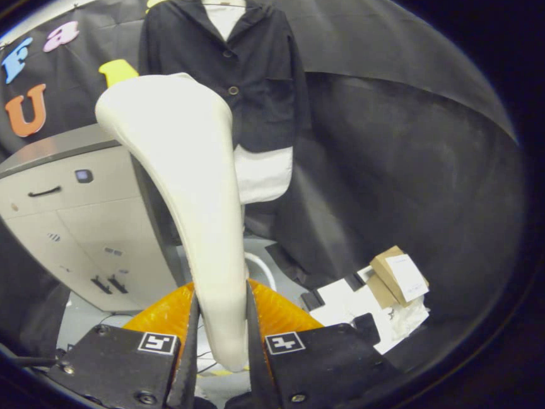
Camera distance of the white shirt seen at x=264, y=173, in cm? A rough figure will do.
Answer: 49 cm
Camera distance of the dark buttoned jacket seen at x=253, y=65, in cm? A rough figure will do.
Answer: 31 cm
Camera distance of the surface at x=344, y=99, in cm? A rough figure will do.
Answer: 55 cm
